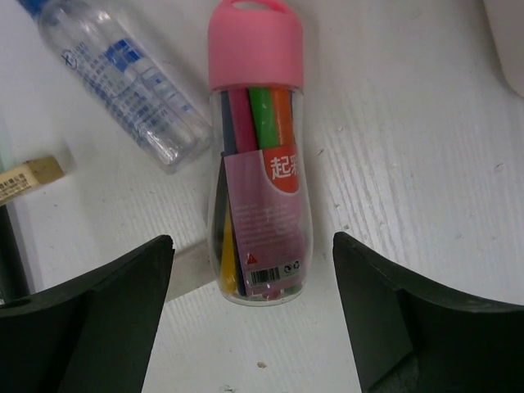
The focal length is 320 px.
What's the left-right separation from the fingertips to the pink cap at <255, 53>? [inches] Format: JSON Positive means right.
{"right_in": 0.1}

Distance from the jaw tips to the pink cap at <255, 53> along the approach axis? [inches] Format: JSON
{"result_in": 1.7}

